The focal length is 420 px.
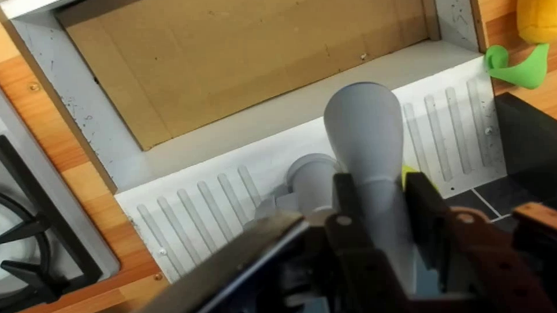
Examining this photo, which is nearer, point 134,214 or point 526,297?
point 526,297

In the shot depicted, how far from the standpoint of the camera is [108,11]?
38.4 centimetres

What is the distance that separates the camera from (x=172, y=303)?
91 millimetres

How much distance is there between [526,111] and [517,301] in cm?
27.9

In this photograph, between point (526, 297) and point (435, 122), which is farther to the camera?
point (435, 122)

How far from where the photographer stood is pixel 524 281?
0.287 feet

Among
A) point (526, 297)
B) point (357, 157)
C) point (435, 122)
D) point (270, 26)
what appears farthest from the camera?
point (270, 26)

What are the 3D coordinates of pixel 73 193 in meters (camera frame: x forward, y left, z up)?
(0.357, 0.165, -0.030)

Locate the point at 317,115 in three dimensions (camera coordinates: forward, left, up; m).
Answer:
(0.352, -0.033, 0.034)

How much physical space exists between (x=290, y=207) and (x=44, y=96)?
19.9cm

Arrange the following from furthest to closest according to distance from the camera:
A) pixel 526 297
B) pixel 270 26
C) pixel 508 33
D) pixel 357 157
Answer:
pixel 270 26 > pixel 508 33 > pixel 357 157 > pixel 526 297

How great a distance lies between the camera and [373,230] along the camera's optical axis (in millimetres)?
151

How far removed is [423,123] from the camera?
355 mm

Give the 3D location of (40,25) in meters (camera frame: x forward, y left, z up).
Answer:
(0.353, 0.187, 0.104)

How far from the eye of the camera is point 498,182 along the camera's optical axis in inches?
14.77

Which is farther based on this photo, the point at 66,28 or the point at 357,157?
the point at 66,28

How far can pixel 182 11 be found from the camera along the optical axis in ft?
1.28

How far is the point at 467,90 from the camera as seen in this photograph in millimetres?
344

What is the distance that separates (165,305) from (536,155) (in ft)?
1.03

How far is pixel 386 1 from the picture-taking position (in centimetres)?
40.1

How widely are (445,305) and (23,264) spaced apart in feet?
1.18

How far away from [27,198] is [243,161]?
0.16 m

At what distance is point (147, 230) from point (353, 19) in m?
0.27
